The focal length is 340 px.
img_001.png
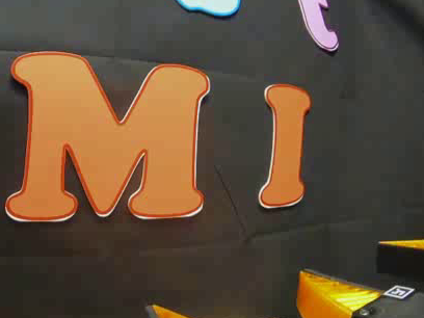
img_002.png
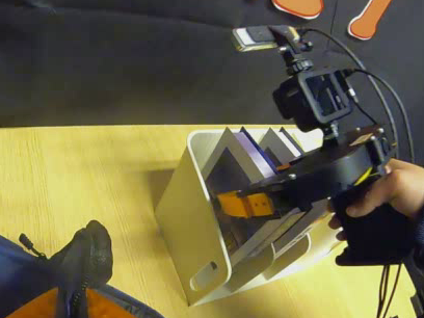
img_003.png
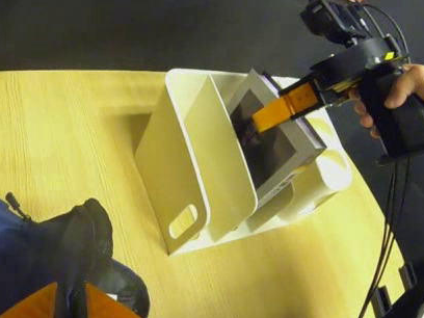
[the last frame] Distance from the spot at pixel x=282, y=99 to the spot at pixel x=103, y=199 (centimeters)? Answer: 32.9 cm
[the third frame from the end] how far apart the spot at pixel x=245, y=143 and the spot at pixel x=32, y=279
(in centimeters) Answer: 52.4 cm
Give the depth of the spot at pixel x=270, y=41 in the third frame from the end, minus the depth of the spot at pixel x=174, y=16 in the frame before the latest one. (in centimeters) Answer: 21.4 cm
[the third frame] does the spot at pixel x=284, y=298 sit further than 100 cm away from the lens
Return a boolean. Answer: False
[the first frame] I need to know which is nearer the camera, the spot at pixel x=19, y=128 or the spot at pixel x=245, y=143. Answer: The spot at pixel x=19, y=128
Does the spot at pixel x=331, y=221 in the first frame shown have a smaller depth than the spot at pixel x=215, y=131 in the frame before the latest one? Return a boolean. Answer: False
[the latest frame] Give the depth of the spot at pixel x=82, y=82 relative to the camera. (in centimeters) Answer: 66.7 cm
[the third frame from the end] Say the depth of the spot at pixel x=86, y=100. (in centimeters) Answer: 52.9 cm
